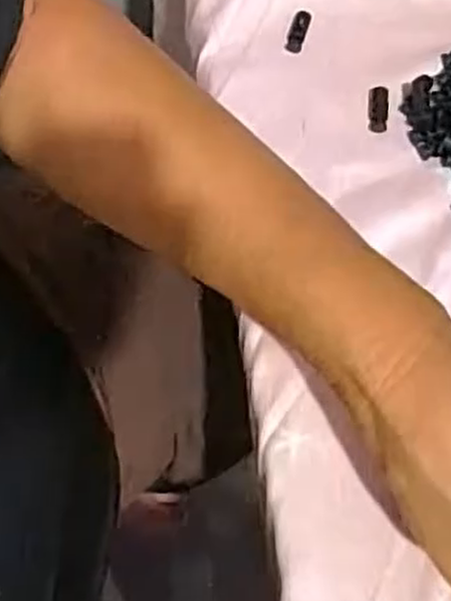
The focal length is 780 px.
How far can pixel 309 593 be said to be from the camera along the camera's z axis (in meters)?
0.321

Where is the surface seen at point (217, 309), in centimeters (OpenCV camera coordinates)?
(-0.5, 0.3, 56.1)

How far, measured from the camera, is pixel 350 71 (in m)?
0.407

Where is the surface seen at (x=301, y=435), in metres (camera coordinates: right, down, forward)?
(0.033, 0.055, 0.339)

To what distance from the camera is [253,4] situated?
0.419m

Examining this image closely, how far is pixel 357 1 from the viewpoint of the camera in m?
0.420

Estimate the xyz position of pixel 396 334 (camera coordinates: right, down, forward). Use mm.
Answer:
(59, 10, 269)

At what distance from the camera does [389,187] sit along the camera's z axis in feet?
1.254

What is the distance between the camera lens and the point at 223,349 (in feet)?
1.856

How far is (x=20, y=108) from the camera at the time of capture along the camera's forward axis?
0.311 m

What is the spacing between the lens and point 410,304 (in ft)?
0.917

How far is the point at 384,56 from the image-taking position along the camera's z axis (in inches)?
16.09

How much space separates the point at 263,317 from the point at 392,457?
0.064 meters
